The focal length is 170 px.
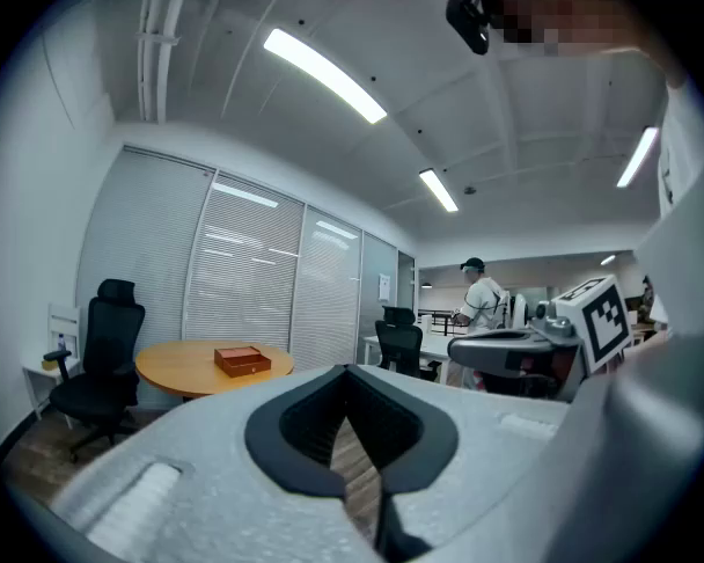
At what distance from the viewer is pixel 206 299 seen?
1331 millimetres

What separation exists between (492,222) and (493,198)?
0.577 m

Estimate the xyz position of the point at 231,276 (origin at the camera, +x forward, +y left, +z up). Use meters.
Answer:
(1.504, 1.176, 0.049)

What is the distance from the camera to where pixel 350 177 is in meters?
2.749

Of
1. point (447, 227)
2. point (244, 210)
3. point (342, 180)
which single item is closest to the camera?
point (244, 210)

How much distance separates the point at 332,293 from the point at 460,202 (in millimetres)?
3721

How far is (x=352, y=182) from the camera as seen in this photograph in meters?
2.783

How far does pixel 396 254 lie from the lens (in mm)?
3654

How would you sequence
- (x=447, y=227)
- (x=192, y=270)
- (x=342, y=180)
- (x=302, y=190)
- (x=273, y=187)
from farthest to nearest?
(x=447, y=227) > (x=342, y=180) > (x=302, y=190) > (x=273, y=187) > (x=192, y=270)

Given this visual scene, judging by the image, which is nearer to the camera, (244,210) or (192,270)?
(192,270)

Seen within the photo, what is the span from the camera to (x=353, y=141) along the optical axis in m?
2.292

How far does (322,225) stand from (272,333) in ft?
4.970

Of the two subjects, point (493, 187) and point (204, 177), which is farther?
point (493, 187)

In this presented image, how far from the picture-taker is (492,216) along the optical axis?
3280mm

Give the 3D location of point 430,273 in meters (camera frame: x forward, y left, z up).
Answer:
(5.059, -2.384, 0.229)

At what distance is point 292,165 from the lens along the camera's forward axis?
199.4 cm

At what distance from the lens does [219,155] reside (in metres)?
1.348

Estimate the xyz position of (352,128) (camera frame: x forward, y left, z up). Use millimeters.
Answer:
(2057, -7, 2239)

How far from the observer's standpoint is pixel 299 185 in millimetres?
2071

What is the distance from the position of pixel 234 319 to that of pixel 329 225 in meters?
1.693

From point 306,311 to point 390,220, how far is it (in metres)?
2.647

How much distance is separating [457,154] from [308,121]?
2.536 meters

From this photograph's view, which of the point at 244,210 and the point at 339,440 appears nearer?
the point at 339,440
